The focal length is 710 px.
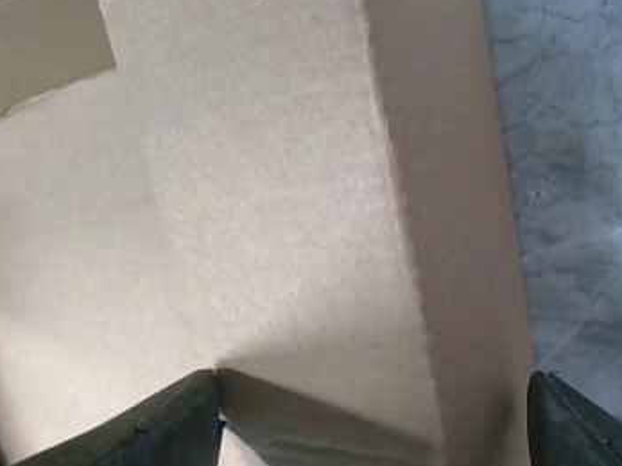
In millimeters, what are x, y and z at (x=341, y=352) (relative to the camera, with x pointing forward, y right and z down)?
(125, 6, 21)

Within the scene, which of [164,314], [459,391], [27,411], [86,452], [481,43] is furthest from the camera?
[27,411]

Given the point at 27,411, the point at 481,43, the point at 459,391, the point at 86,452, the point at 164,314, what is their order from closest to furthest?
the point at 86,452, the point at 459,391, the point at 481,43, the point at 164,314, the point at 27,411

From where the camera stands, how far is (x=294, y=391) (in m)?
0.13

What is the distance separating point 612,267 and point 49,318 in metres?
0.20

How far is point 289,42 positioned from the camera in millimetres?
118

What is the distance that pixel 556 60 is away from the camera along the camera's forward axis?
153 mm

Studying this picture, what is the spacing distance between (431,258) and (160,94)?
0.193 ft

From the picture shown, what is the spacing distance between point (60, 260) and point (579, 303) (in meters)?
0.18

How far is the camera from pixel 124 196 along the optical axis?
23.1cm

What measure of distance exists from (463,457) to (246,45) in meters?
0.08

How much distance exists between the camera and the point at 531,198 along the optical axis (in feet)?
0.53

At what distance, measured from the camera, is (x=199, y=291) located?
142 millimetres

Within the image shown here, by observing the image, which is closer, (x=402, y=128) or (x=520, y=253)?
(x=402, y=128)

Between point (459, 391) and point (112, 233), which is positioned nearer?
point (459, 391)

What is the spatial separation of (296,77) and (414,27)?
0.077ft

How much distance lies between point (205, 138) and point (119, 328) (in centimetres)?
13.5

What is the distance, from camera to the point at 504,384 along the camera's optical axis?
14.1 cm

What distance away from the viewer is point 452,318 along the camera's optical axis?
124 millimetres

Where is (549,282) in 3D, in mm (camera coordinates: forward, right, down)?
(162, 57, 12)

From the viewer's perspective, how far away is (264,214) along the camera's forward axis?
12.8 cm

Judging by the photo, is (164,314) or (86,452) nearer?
(86,452)

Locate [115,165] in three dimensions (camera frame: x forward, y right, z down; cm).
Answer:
(23.0, -6.0, -2.0)
